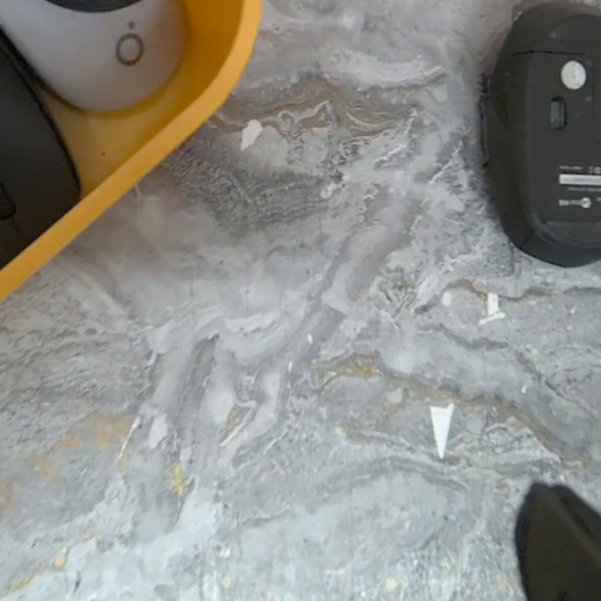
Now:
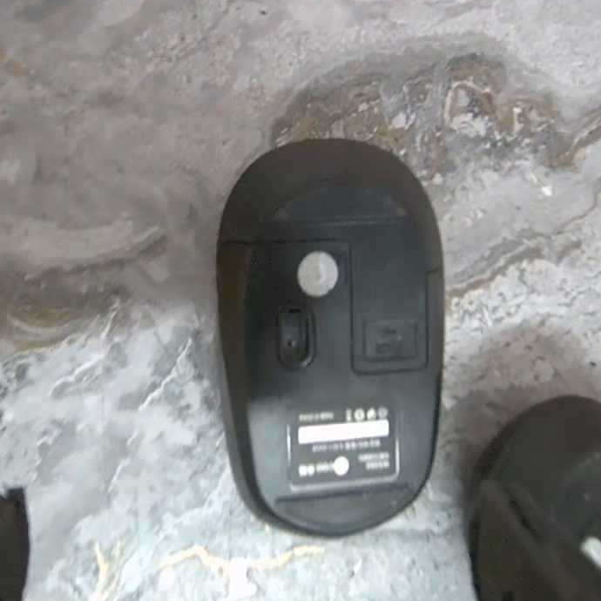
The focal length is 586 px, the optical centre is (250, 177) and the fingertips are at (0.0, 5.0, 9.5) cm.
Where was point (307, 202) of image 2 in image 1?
[568, 28]
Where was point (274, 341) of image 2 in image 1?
[546, 117]
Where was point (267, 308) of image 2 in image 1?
[542, 95]
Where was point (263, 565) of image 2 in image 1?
[509, 299]
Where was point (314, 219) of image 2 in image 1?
[572, 39]
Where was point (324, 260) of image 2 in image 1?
[578, 66]
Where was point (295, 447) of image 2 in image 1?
[557, 186]
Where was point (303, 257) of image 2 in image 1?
[564, 63]
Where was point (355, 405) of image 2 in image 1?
[595, 164]
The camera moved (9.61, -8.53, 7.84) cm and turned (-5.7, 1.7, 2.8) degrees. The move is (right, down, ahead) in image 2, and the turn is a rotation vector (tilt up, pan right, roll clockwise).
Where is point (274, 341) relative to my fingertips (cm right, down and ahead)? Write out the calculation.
In image 1: (546, 117)
Lens distortion: small
With the camera's turn undone = (546, 117) rotated by (5.7, -1.7, -2.8) degrees = (524, 45)
Parallax in y = 45 - 341 = -296 px
Pixels from centre = 45 - 177 = -132 px
Depth = (focal length * move down - pixels from centre * move ahead) / parallax = (586 * (-8.53) - (-132) * 7.84) / (-296) = (-4998.58 - (-1034.88)) / (-296) = -3963.7 / (-296) = 13.4 cm
Right of the camera: about 0.6 cm
Down from the camera: about 3.5 cm
Offset = (right, down, depth) - fingertips = (0.6, 3.5, 13.4) - (0.0, 5.0, 9.5) = (0.6, -1.5, 3.9) cm
Between the fingers? no
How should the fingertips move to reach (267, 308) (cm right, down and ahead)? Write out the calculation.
In image 1: (542, 95)
Lens distortion: small
With the camera's turn undone = (542, 95) rotated by (5.7, -1.7, -2.8) degrees = (520, 22)
Parallax in y = 22 - 308 = -286 px
Pixels from centre = 22 - 177 = -155 px
Depth = (focal length * move down - pixels from centre * move ahead) / parallax = (586 * (-8.53) - (-155) * 7.84) / (-286) = (-4998.58 - (-1215.2)) / (-286) = -3783.38 / (-286) = 13.2 cm
Right of the camera: about 0.4 cm
Down from the camera: about 2.8 cm
Offset = (right, down, depth) - fingertips = (0.4, 2.8, 13.2) - (0.0, 5.0, 9.5) = (0.4, -2.2, 3.7) cm
Between the fingers? no
